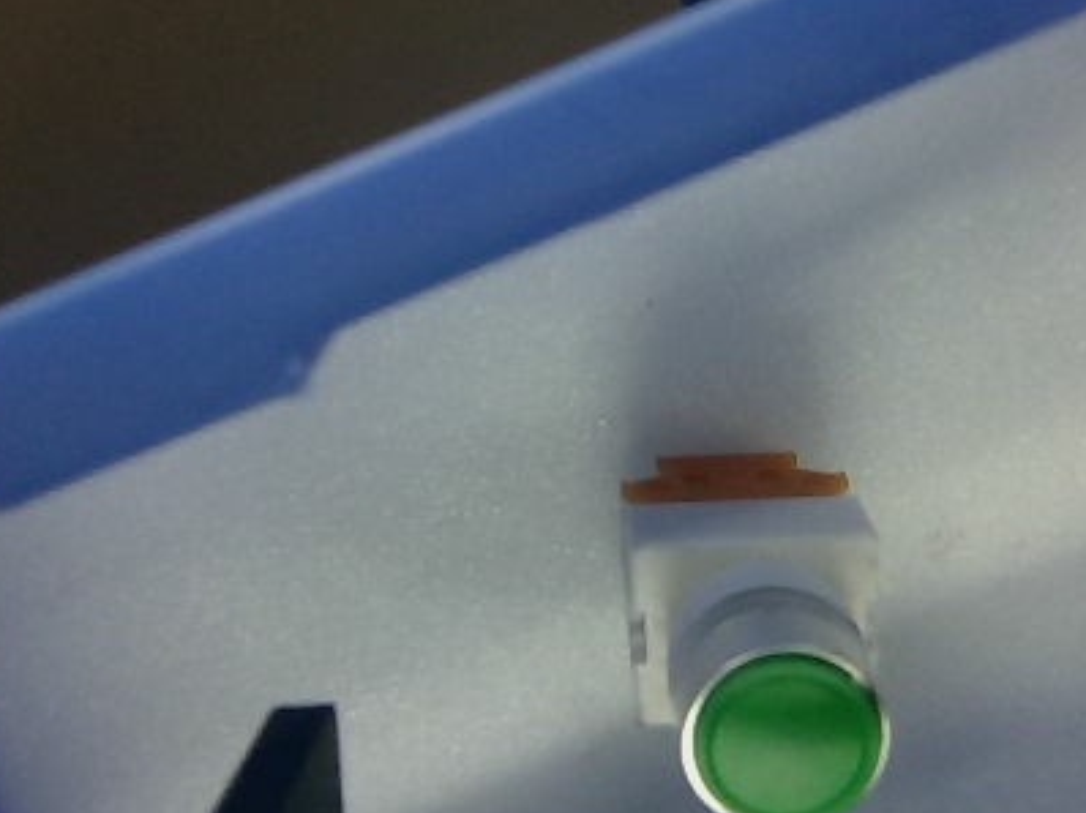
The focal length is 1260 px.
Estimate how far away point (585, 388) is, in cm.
22.0
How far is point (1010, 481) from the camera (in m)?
0.225
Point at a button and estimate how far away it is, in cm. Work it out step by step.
Position in the image: (773, 707)
Edge pixels: (690, 748), (883, 736)
Size in the image = sqrt((883 - 690)^2 + (748 - 736)^2) = 193 px
Real size: about 2.7 cm
Depth = focal length * real size / size in the image = 1260 * 2.7 / 193 = 17.6 cm
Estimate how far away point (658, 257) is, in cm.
21.7
